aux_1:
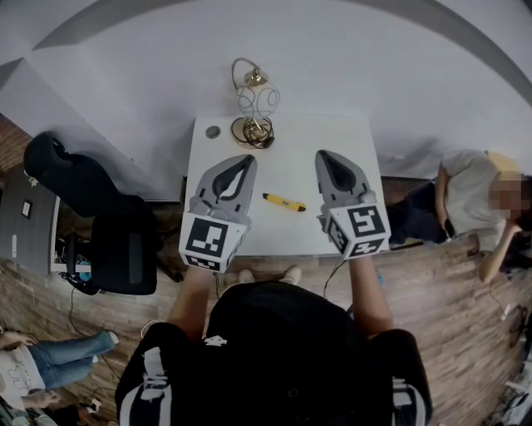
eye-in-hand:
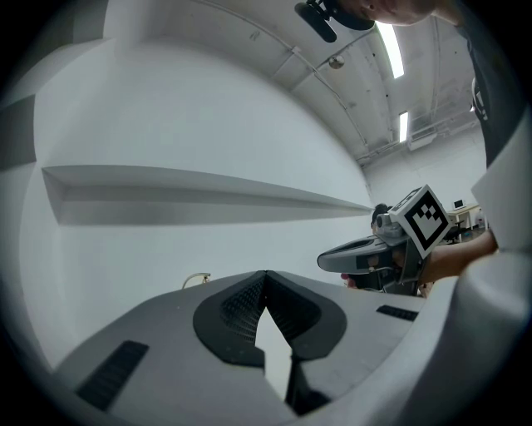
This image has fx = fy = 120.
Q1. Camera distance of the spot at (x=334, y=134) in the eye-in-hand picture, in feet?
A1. 7.1 ft

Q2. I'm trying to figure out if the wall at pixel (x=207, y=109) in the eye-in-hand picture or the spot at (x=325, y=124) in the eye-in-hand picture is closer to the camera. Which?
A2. the wall at pixel (x=207, y=109) in the eye-in-hand picture

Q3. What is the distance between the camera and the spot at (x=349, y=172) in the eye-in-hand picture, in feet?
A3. 6.0 ft

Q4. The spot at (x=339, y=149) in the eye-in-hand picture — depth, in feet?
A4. 6.3 ft

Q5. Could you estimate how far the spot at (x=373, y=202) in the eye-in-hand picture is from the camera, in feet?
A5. 10.2 ft

